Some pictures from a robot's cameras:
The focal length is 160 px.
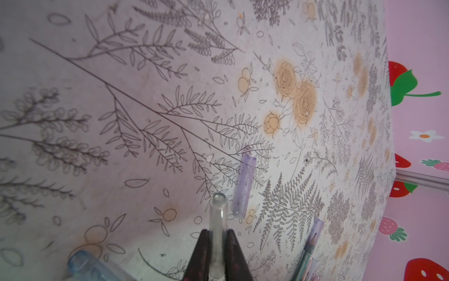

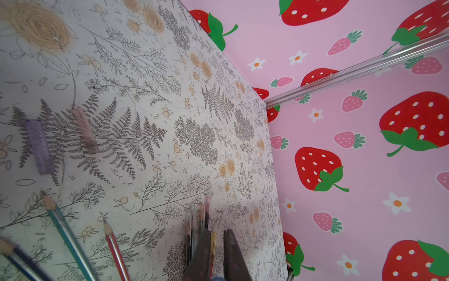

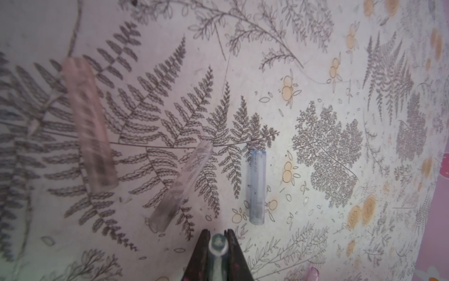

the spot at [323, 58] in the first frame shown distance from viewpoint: 16.7 centimetres
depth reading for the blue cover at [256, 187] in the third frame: 9.9 centimetres
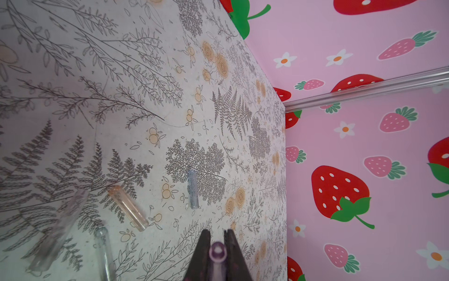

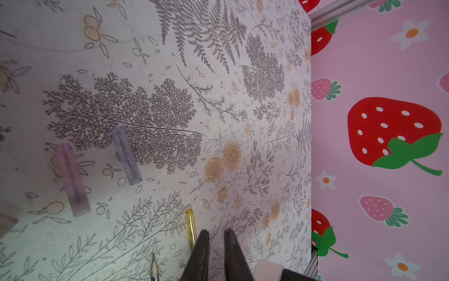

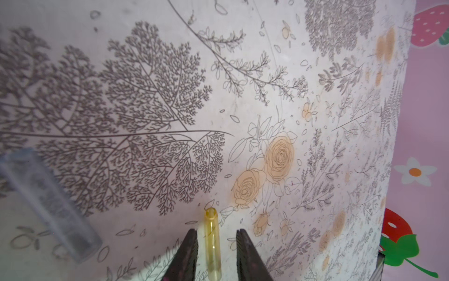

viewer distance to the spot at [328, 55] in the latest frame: 15.3 centimetres
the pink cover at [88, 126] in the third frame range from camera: 6.2 centimetres
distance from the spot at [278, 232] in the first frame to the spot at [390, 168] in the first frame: 58.2 centimetres
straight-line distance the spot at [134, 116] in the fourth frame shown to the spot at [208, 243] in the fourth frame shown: 12.7 centimetres
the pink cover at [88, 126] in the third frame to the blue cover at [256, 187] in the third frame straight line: 9.0 centimetres
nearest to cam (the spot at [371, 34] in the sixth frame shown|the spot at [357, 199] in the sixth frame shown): The spot at [371, 34] in the sixth frame shown
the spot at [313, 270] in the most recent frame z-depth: 20.8 centimetres
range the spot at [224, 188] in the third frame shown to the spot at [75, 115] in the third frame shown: 7.8 centimetres
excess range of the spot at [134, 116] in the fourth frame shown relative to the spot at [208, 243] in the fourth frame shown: 7.3 centimetres
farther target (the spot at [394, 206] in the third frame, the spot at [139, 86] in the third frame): The spot at [394, 206] in the third frame
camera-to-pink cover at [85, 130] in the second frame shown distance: 16.8 centimetres
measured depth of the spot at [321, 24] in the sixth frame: 13.9 centimetres
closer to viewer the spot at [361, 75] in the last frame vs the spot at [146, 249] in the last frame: The spot at [146, 249] in the last frame
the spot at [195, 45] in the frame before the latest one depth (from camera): 17.6 centimetres
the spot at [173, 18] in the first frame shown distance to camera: 8.0 centimetres
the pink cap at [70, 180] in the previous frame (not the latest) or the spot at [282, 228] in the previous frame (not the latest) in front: The pink cap at [70, 180] in the previous frame (not the latest)
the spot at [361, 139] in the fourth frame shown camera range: 54.0 centimetres
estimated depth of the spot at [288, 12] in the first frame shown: 12.6 centimetres
